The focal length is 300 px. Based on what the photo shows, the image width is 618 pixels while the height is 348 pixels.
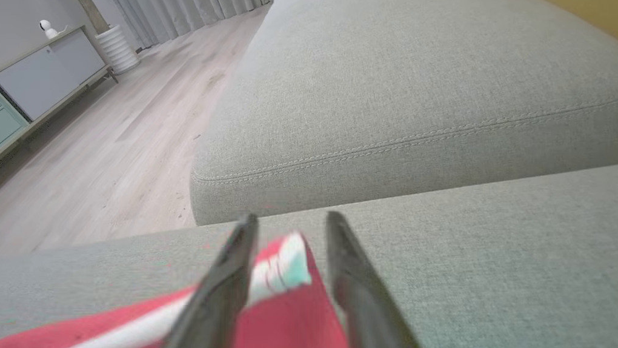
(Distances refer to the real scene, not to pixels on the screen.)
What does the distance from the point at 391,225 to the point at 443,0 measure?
1.529ft

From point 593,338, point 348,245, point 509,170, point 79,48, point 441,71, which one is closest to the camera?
point 348,245

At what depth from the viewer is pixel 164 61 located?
8.471 ft

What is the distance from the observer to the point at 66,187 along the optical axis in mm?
1290

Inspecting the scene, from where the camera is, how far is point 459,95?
326 mm

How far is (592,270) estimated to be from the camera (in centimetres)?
13.7

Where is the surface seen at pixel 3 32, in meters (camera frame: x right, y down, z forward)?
(-2.115, -0.996, 1.917)

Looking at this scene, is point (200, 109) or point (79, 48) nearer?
point (200, 109)

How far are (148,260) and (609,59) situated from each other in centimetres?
48.8

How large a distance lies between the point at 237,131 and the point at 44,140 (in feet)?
7.734

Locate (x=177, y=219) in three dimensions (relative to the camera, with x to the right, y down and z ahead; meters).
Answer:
(-0.400, 0.138, 0.878)

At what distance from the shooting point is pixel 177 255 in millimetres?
232

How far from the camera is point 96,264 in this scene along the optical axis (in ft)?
0.824

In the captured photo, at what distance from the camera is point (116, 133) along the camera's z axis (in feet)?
5.289

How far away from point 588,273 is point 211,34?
3.193 m

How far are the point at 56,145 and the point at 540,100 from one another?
237.0cm

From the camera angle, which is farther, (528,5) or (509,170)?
(528,5)

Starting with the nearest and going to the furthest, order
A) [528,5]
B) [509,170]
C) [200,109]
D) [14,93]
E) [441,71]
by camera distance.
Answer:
[509,170] → [441,71] → [528,5] → [200,109] → [14,93]

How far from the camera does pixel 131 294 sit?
206mm

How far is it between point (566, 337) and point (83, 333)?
0.257 metres

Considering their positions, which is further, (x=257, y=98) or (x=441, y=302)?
(x=257, y=98)

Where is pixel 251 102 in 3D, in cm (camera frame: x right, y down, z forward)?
(-8.4, -10.4, 44.2)

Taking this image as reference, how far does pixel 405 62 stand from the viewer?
38.4 centimetres
